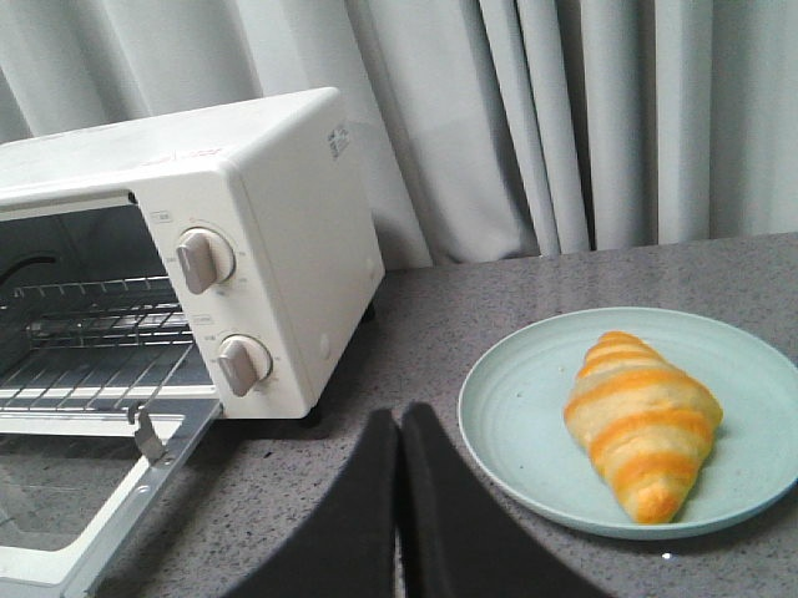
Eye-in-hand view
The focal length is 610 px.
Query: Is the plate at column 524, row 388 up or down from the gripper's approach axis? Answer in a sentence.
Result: In the gripper's own frame, pointing straight at the plate at column 524, row 388 requires the gripper to move down.
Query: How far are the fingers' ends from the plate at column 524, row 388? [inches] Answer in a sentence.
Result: From the end effector fingertips to the plate at column 524, row 388 it is 13.0 inches.
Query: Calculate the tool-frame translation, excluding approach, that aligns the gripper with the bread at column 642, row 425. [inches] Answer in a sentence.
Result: To center the bread at column 642, row 425 on the tool axis, the gripper moves 5.0 inches to the right and 4.4 inches down.
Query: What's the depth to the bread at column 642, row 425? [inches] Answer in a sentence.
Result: The range from the camera to the bread at column 642, row 425 is 12.8 inches.
